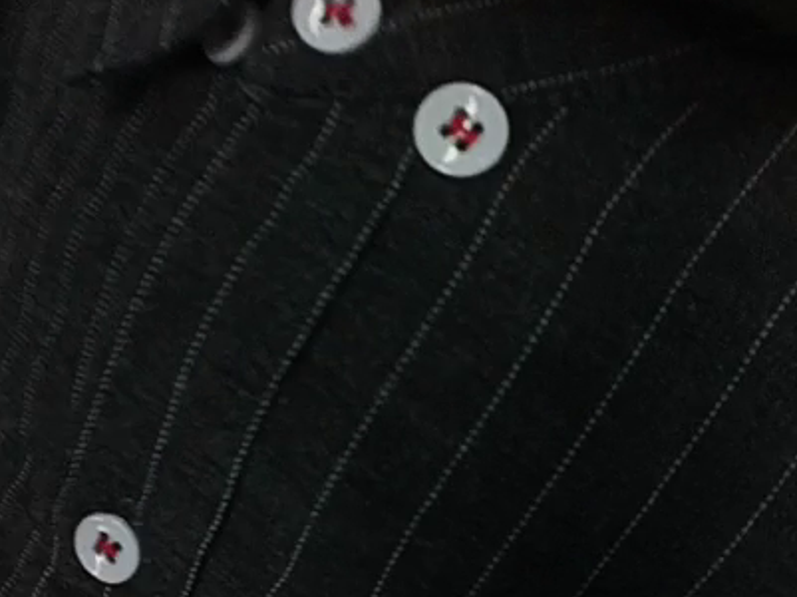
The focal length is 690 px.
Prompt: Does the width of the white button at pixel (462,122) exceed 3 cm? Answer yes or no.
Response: No.

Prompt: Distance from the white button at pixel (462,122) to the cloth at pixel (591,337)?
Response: 3.8 cm.

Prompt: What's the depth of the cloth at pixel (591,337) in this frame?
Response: 9.8 cm.

